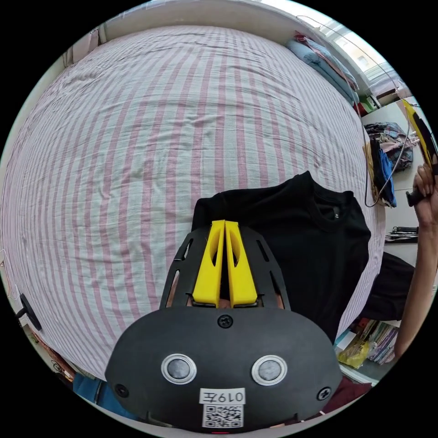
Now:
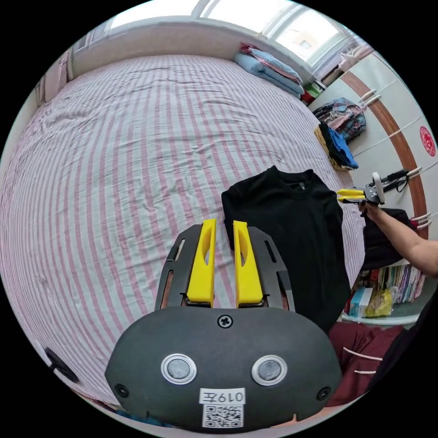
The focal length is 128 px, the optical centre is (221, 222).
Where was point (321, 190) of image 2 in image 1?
[356, 224]
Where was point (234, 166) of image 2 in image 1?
[242, 156]
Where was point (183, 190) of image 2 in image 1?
[150, 178]
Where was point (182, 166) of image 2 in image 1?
[161, 140]
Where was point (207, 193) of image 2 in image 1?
[183, 189]
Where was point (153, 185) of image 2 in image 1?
[115, 163]
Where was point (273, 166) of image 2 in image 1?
[307, 173]
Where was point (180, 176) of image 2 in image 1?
[152, 156]
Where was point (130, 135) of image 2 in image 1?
[117, 97]
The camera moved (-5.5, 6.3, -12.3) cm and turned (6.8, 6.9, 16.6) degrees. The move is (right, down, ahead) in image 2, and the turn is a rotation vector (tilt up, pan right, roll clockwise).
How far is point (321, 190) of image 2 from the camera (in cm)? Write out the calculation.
Match in image 1: (356, 224)
Lens distortion: too large to triangulate
Estimated depth ≈ 43.8 cm
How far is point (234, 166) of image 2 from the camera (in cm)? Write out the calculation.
Match in image 1: (242, 156)
Lens distortion: too large to triangulate
Estimated depth ≈ 34.3 cm
